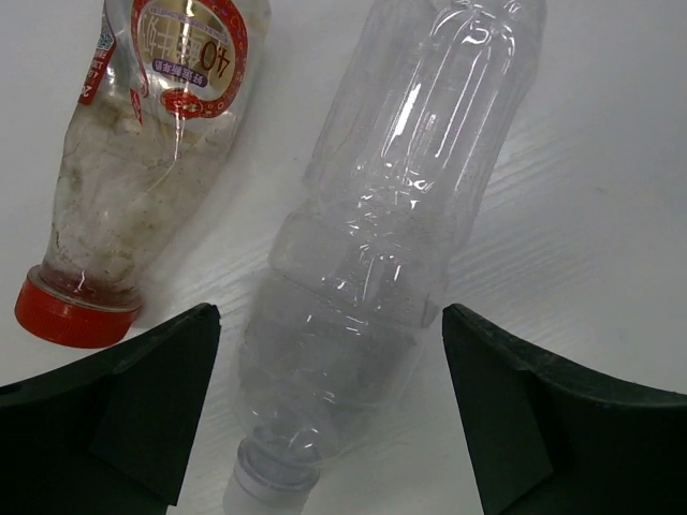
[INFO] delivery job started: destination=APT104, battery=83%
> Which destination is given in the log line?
APT104
> closest to cam between the surface at x=658, y=482 and the surface at x=325, y=473?
The surface at x=658, y=482
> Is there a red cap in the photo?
Yes, there is.
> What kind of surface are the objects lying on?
They are lying on a plain, smooth white or light grey surface.
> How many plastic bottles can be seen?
Two bottles
> whats closer to the camera the tiny red-capped bottle at pixel x=140, y=182 or the surface at x=482, y=248
The tiny red-capped bottle at pixel x=140, y=182
